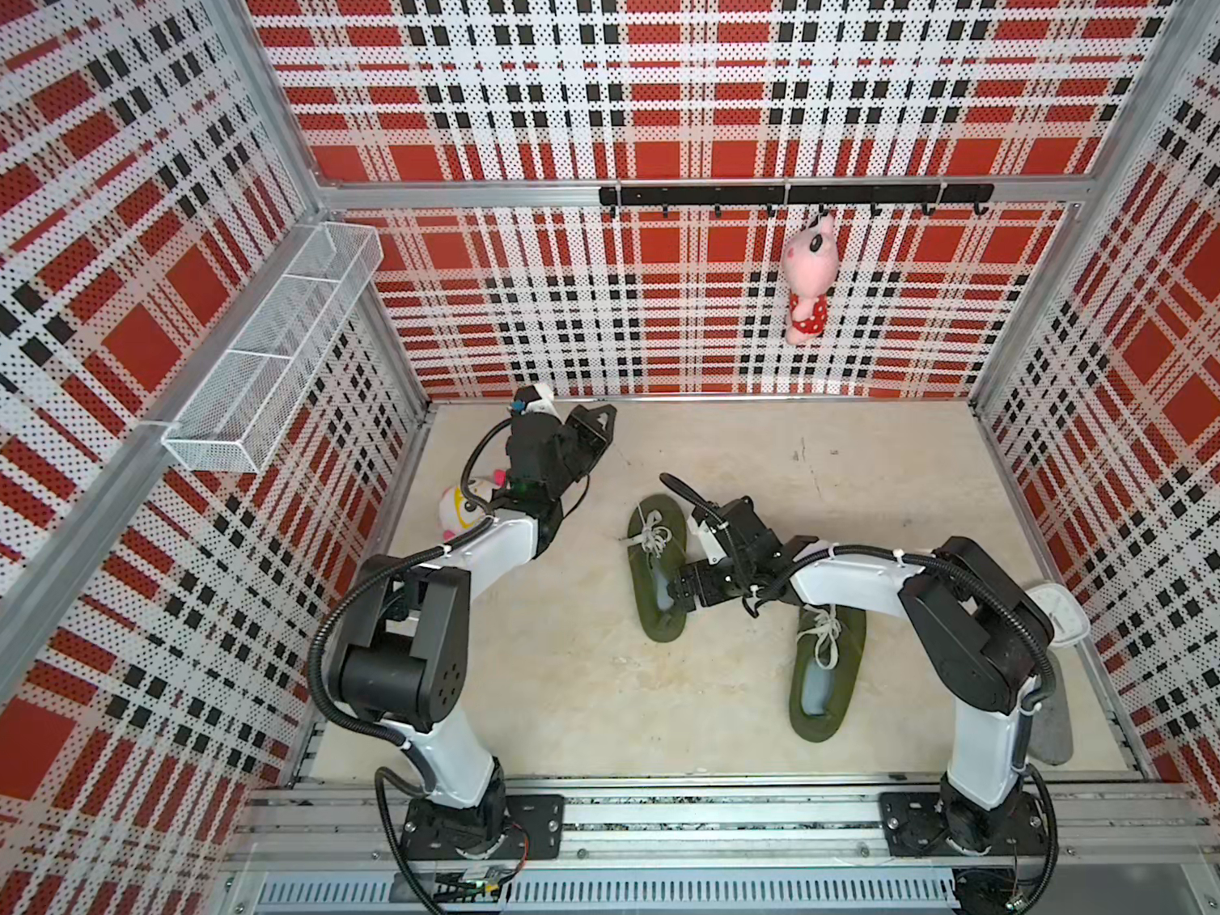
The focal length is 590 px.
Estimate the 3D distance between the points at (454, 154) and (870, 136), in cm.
61.6
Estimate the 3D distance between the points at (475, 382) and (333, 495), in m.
0.381
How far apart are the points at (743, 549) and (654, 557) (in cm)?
21.9
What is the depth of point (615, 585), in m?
0.982
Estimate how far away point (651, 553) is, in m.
0.931
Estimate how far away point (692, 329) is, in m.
1.173
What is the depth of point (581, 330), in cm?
116.2
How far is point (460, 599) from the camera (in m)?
0.499
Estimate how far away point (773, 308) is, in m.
1.123
